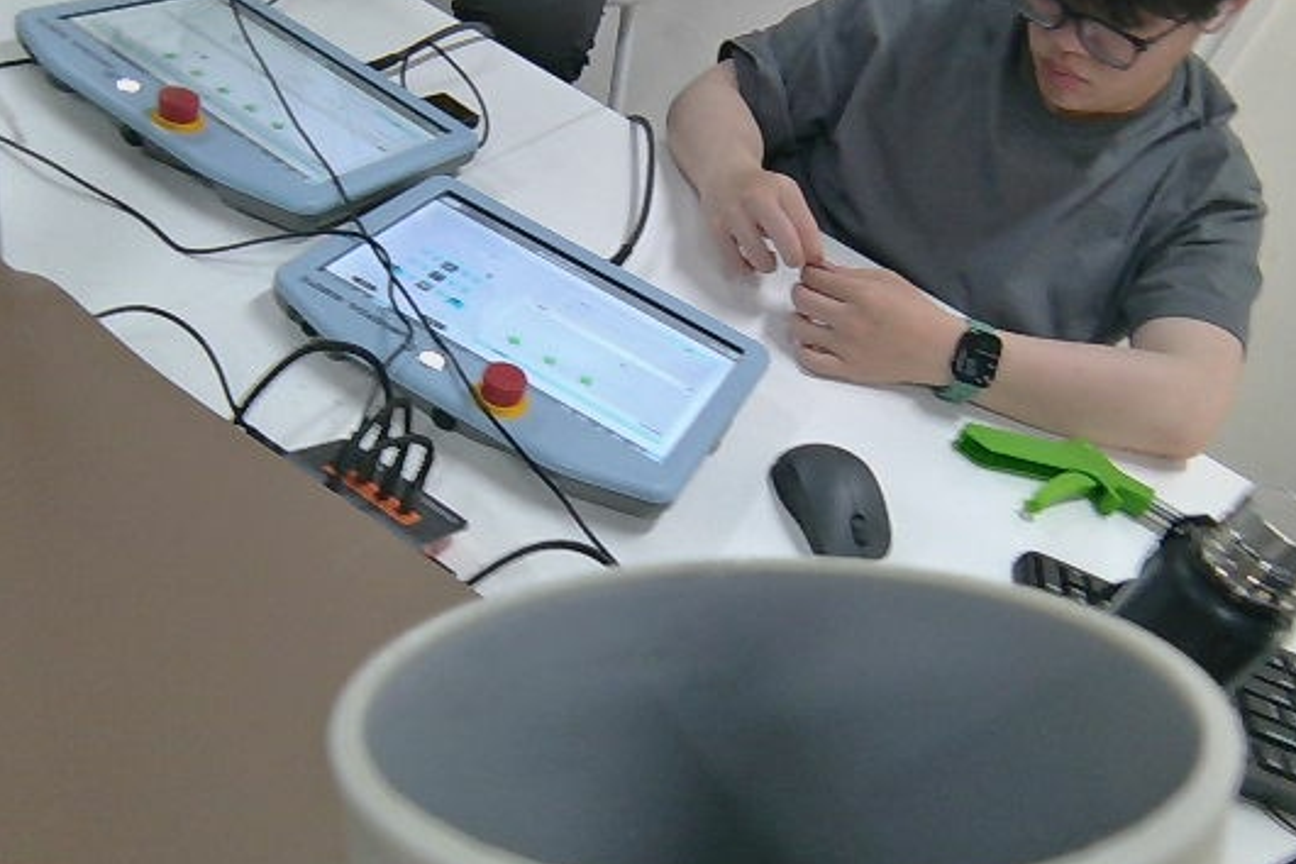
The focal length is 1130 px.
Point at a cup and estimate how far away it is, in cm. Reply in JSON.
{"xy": [801, 801], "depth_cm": 14.6}
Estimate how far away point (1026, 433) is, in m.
0.949
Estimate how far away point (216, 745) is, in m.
0.403
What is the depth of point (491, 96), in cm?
106.3
